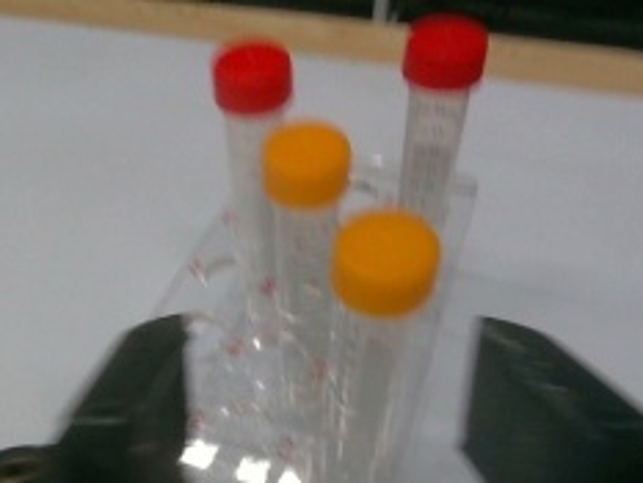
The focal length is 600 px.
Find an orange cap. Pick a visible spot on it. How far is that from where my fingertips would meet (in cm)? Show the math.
Where the fingertips would meet: at (317, 365), depth: about 11.2 cm
Orange cap: at (384, 258), depth: about 11.4 cm
Ahead = object depth - fingertip depth = 11.4 - 11.2 = 0.2 cm
Right of the fingertips: about 1.3 cm
Down from the fingertips: about -2.0 cm
Distance = sqrt(ahead^2 + right^2 + down^2) = sqrt(0.2^2 + 1.3^2 + (-2.0)^2) = 2.4 cm
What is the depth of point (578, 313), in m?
0.26
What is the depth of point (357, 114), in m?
0.36
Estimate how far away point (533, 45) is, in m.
0.43
